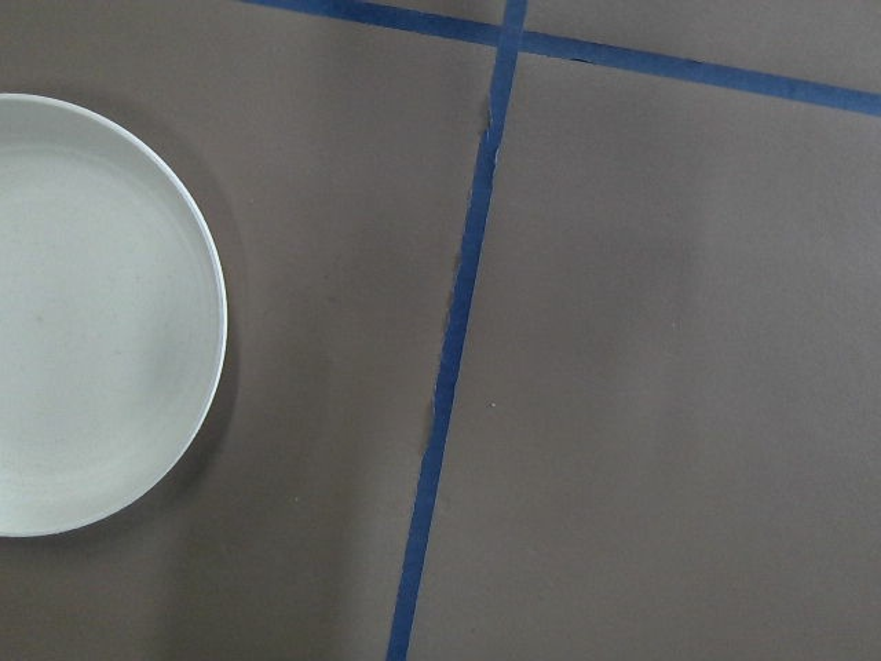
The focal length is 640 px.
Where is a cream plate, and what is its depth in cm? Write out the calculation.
Pixel: (84, 316)
Endpoints: (114, 123), (114, 512)
Apparent size = 512 - 123 = 389 px
True size: about 18.4 cm
Depth = focal length * true size / apparent size = 640 * 18.4 / 389 = 30.3 cm
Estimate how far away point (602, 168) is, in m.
0.310
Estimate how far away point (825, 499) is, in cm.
31.9
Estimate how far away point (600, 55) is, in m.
0.307
